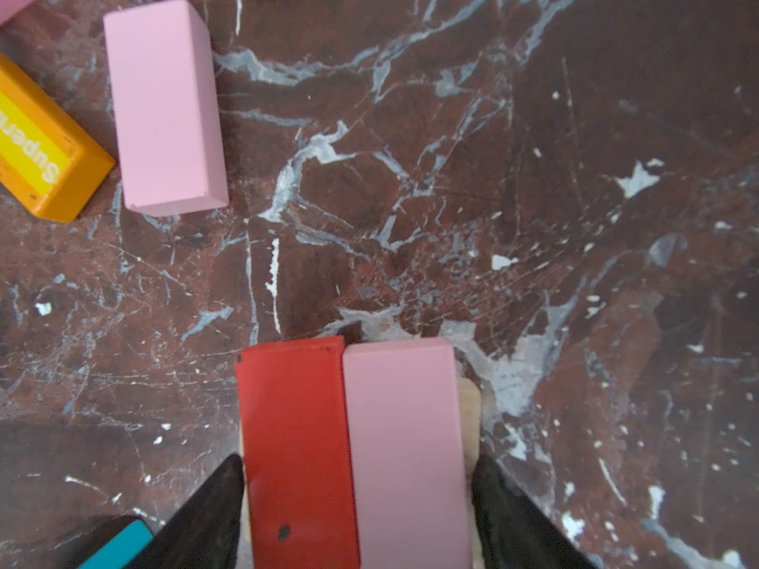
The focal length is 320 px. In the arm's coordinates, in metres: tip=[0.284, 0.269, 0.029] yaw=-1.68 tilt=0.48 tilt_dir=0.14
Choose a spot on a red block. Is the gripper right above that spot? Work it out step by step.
Red block: pixel (295, 444)
Going straight down, the gripper lands at: (351, 470)
Error right in the picture ≈ -0.014 m
Error up in the picture ≈ 0.011 m
Picture right, in the arm's axes = (cos(yaw), sin(yaw)) = (cos(-1.68), sin(-1.68)) = (-0.109, -0.994)
Picture up, in the arm's axes = (-sin(yaw), cos(yaw)) = (0.994, -0.109)
Move = error right × picture right + error up × picture up = -0.014 × (-0.109, -0.994) + 0.011 × (0.994, -0.109) = (0.012, 0.013) m
New position = tip + move = (0.284, 0.269) + (0.012, 0.013) = (0.296, 0.282) m
Distance to move = √(0.012² + 0.013²) = 0.018 m
Lined up (within 0.02 m)? 0.018 < 0.02, so yes
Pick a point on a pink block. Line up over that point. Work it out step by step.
Pink block: pixel (403, 444)
Going straight down, the gripper lands at: (351, 470)
Error right in the picture ≈ 0.015 m
Error up in the picture ≈ 0.012 m
Picture right, in the arm's axes = (cos(yaw), sin(yaw)) = (cos(-1.68), sin(-1.68)) = (-0.109, -0.994)
Picture up, in the arm's axes = (-sin(yaw), cos(yaw)) = (0.994, -0.109)
Move = error right × picture right + error up × picture up = 0.015 × (-0.109, -0.994) + 0.012 × (0.994, -0.109) = (0.010, -0.016) m
New position = tip + move = (0.284, 0.269) + (0.010, -0.016) = (0.294, 0.253) m
Distance to move = √(0.010² + (-0.016)²) = 0.019 m
Lined up before moving (within 0.02 m)? 0.019 < 0.02, so yes
